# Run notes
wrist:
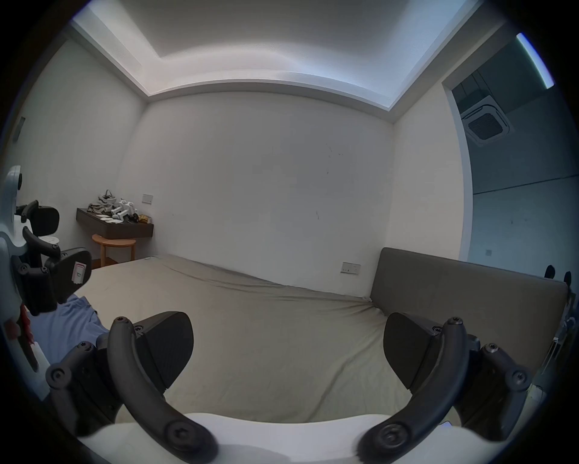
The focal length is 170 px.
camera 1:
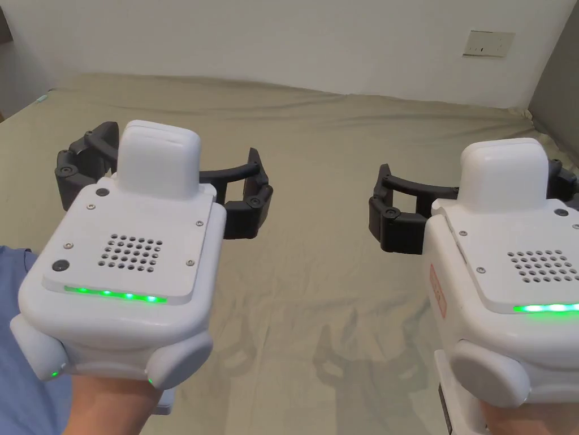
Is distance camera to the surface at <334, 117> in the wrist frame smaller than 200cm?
Yes.
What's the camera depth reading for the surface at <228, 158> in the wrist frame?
143cm.
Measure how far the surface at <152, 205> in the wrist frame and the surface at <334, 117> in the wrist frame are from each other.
210cm.
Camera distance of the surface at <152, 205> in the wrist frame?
144cm.
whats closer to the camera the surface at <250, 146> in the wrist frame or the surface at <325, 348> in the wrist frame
The surface at <325, 348> in the wrist frame.
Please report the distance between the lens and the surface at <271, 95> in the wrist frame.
142cm.
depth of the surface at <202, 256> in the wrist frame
145cm.
